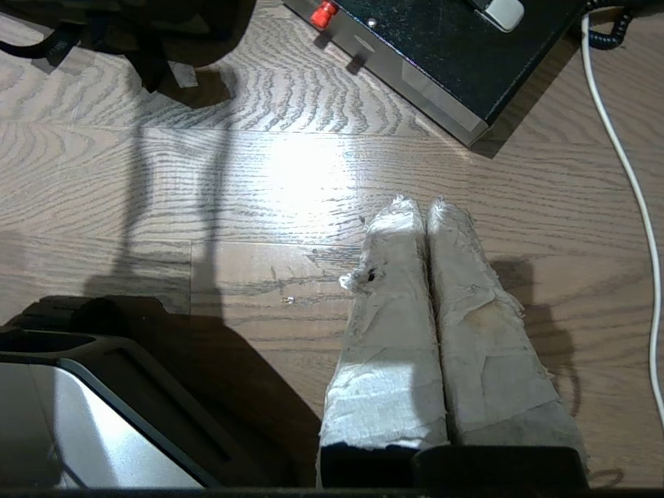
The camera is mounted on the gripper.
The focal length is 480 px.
Operator: Order the point at (182, 16) and the point at (143, 157) by distance to the camera: which is closest?
Robot: the point at (182, 16)
Operator: Estimate the distance from the camera to the point at (299, 166).
Robot: about 22.8 inches
Operator: Depth estimate for the point at (102, 124), please.
Robot: about 23.7 inches
Operator: distance the point at (182, 16) and the point at (299, 166)
Robot: about 7.6 inches
Operator: Distance of the point at (39, 185) from the lens?
Robot: about 24.2 inches
Operator: depth of the point at (246, 405)
Robot: about 23.6 inches
Operator: What's the distance to the point at (134, 203) from the camera position?
Robot: about 23.7 inches
